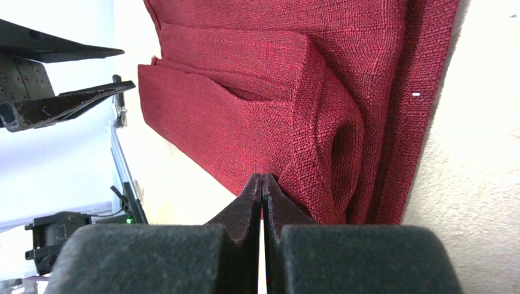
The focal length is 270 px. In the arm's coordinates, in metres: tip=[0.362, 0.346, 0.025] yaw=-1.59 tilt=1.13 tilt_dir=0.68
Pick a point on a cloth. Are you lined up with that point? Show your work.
Cloth: at (248, 76)
Where the gripper would land if lowered straight down: (271, 177)
Gap right in the picture ≈ -0.016 m
Gap up in the picture ≈ 0.058 m
Picture right, in the arm's axes = (cos(yaw), sin(yaw)) = (cos(-1.59), sin(-1.59)) = (-0.019, -1.000)
Picture up, in the arm's axes = (-sin(yaw), cos(yaw)) = (1.000, -0.019)
Move = gap right × picture right + gap up × picture up = -0.016 × (-0.019, -1.000) + 0.058 × (1.000, -0.019) = (0.058, 0.015) m
Goal = tip + move = (0.362, 0.346) + (0.058, 0.015) = (0.420, 0.361) m
Distance to move = √(0.058² + 0.015²) = 0.060 m
Lined up (within 0.02 m)? 0.060 ≥ 0.02, so no
